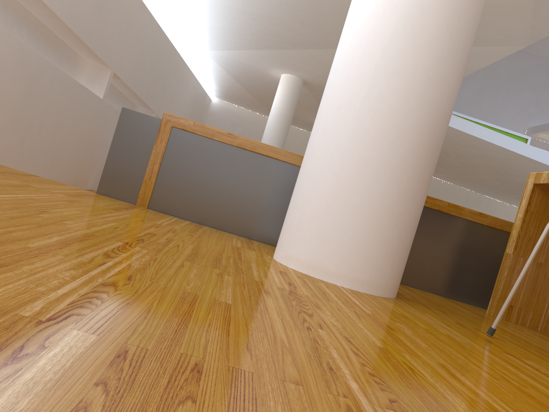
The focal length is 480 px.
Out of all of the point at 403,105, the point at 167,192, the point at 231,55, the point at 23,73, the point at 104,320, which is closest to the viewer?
the point at 104,320

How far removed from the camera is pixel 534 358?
1.15 metres

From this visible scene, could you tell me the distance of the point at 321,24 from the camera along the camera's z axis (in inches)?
242

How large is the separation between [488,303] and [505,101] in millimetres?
13058

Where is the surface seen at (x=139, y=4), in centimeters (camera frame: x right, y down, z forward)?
(-119, -178, 420)

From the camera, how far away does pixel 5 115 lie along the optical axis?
2.53 m

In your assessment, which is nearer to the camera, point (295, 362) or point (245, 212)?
point (295, 362)

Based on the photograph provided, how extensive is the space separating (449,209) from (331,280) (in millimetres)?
954

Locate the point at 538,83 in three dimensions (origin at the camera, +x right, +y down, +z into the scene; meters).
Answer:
(7.51, -3.48, 13.52)

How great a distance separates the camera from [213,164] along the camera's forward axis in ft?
6.66

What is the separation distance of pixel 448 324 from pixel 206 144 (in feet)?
3.97

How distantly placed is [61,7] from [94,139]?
1454 millimetres

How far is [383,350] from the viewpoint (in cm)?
76

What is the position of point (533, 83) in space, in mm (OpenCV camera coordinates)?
(7351, -3466, 13510)

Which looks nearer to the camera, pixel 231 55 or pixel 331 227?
pixel 331 227

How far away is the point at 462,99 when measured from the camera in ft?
43.8

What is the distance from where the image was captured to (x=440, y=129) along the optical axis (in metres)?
1.47

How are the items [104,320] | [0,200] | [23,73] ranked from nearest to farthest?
1. [104,320]
2. [0,200]
3. [23,73]

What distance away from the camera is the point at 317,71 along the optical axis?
8.00 metres

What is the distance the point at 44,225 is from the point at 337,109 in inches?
35.6

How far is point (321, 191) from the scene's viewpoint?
4.75ft

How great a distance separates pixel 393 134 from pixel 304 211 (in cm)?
35

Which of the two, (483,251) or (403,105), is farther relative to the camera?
(483,251)
